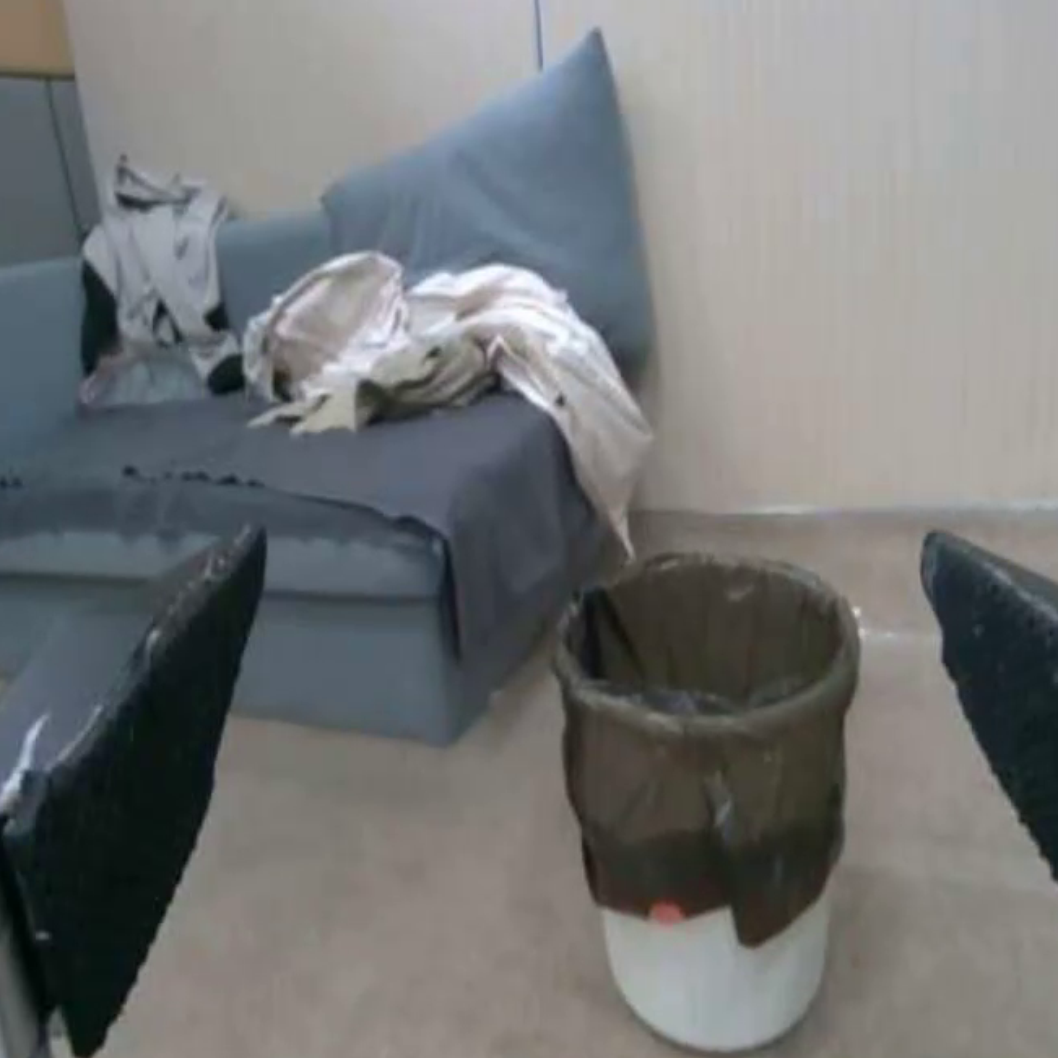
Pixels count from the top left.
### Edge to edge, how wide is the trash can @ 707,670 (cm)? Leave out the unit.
20.7

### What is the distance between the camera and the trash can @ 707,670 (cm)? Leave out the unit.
76.3

